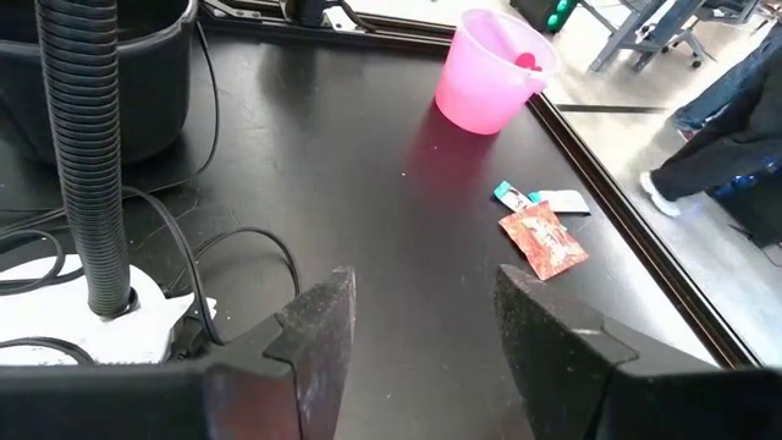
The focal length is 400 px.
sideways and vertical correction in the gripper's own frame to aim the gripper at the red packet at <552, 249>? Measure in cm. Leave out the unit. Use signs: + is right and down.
17.4, 13.7
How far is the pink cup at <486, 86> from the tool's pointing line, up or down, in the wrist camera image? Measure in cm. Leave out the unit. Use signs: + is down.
-3.5
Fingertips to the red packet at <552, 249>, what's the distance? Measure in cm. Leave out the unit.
38.4
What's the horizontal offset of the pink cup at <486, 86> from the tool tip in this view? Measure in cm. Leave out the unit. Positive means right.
11.1
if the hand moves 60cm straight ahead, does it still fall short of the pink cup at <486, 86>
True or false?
false
